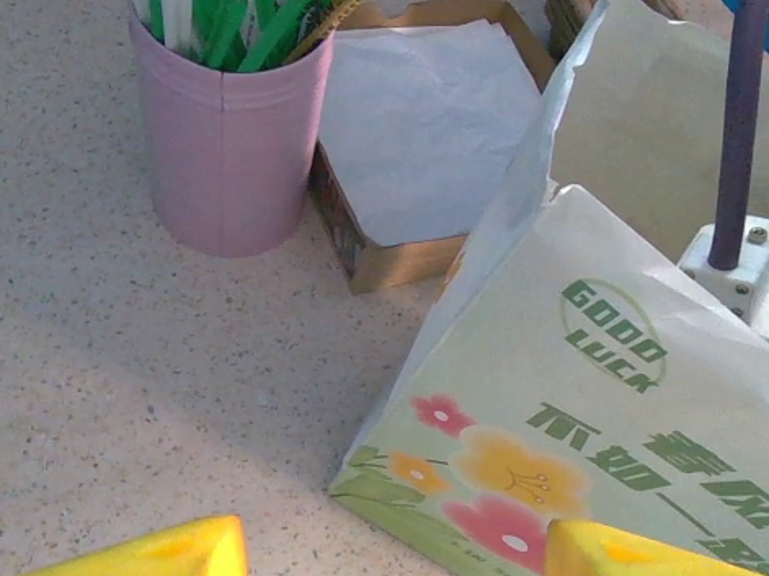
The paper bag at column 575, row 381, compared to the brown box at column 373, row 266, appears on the right side in the image.
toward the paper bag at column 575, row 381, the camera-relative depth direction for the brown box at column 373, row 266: closer
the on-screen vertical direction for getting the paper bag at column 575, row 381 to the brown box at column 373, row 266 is up
